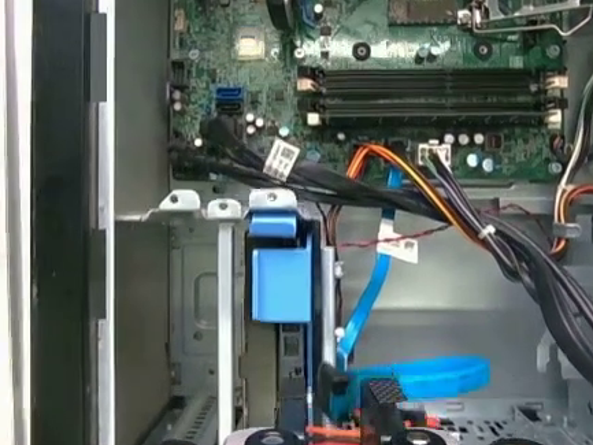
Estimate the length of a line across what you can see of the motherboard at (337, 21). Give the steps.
Physical size: about 23.9 cm
Edge pixels: (173, 21), (564, 21)
Size in the image = 564 - 173 = 391 px
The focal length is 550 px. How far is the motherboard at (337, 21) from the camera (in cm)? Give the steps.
Distance = focal length * physical size / size in the image = 550 * 23.9 / 391 = 33.6 cm
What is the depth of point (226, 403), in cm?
20.1
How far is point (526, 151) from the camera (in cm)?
33.5
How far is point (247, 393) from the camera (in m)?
0.203
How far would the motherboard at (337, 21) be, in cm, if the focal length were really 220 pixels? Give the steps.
Distance = focal length * physical size / size in the image = 220 * 23.9 / 391 = 13.4 cm
